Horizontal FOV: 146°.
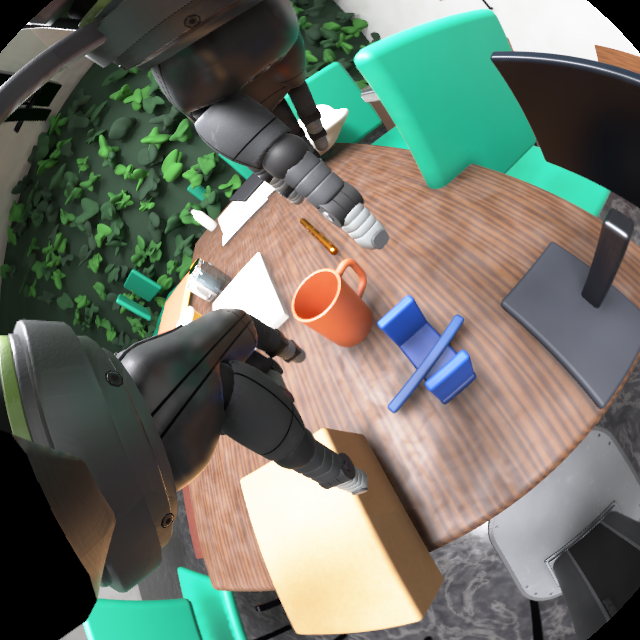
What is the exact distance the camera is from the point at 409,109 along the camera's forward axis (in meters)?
0.278

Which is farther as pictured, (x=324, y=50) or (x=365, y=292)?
(x=324, y=50)

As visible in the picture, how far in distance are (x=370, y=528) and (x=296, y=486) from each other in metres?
0.089

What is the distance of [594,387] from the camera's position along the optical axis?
0.439 feet

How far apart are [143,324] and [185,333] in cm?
357.8

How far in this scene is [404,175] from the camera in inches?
18.84

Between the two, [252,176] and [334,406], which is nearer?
[334,406]

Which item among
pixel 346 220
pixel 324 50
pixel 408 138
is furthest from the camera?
pixel 324 50

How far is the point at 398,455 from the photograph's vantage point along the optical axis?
25.3 centimetres

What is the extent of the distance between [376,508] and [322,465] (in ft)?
0.510

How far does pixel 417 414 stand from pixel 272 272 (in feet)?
1.585

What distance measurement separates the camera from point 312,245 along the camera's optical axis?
56.2 cm

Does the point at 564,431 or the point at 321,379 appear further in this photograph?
the point at 321,379

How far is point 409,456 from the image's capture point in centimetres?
24.5

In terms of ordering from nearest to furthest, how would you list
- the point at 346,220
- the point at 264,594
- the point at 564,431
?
the point at 346,220, the point at 564,431, the point at 264,594

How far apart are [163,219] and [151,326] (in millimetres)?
1413

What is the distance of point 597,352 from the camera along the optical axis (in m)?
0.142

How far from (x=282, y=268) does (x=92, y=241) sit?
269.4cm

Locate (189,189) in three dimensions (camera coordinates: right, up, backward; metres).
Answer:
(-1.357, 1.357, -2.125)

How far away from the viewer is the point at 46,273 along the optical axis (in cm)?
163.4

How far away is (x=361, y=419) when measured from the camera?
1.001 feet

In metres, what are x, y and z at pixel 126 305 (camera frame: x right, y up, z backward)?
(-1.747, 0.131, -1.799)

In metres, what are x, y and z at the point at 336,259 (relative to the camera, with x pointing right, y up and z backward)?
(0.032, 0.119, -0.484)
